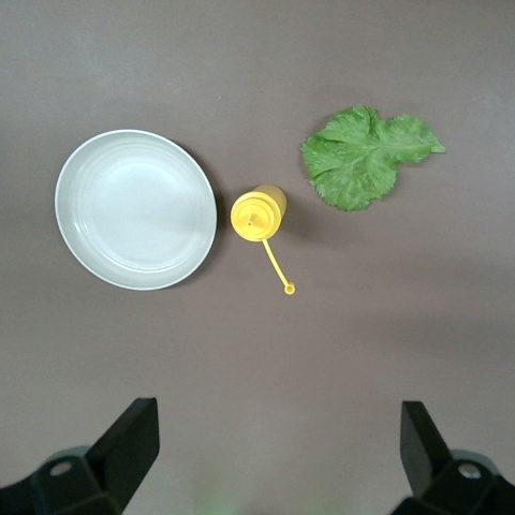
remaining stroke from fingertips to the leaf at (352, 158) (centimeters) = 36
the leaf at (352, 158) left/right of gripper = right
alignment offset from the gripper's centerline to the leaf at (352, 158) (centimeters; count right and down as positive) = 7, -14
